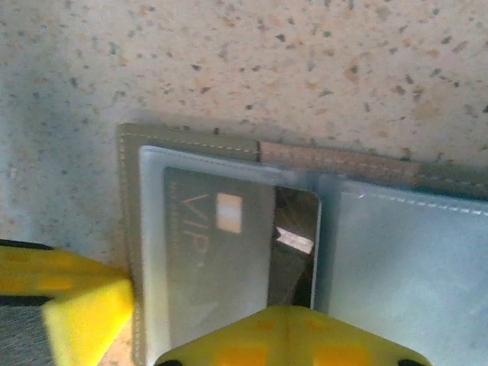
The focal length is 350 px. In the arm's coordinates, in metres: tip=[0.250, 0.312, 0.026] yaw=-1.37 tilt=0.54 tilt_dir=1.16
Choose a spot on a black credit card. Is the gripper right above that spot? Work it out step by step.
Black credit card: pixel (295, 254)
Spot straight below the gripper: (307, 303)
Gap right in the picture ≈ -0.003 m
Gap up in the picture ≈ 0.015 m
Picture right, in the arm's axes = (cos(yaw), sin(yaw)) = (cos(-1.37), sin(-1.37)) = (0.199, -0.980)
Picture up, in the arm's axes = (-sin(yaw), cos(yaw)) = (0.980, 0.199)
Move = gap right × picture right + gap up × picture up = -0.003 × (0.199, -0.980) + 0.015 × (0.980, 0.199) = (0.014, 0.006) m
Goal = tip + move = (0.250, 0.312) + (0.014, 0.006) = (0.264, 0.318) m
Length of the move = √(0.014² + 0.006²) = 0.015 m
Lined up (within 0.02 m)? 0.015 < 0.02, so yes
